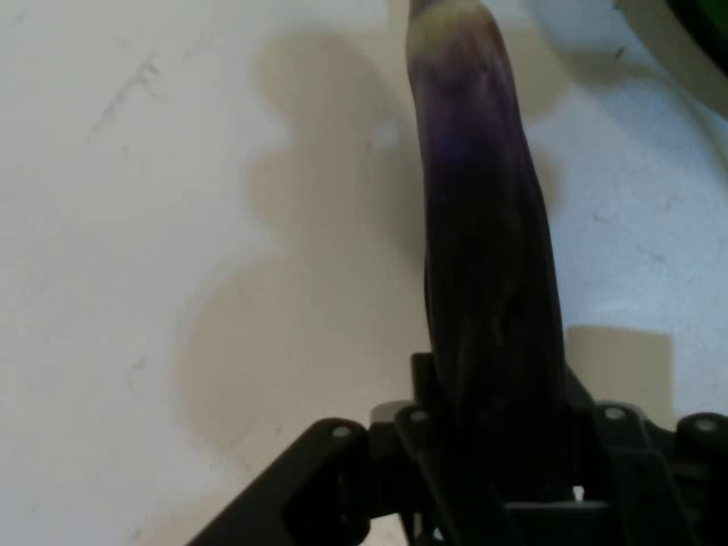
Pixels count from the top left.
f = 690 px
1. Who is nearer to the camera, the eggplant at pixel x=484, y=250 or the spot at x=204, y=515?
eggplant at pixel x=484, y=250
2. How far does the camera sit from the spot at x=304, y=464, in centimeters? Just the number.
12.1
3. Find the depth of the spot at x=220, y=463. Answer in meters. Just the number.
0.250
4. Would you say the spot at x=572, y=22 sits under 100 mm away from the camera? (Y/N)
N
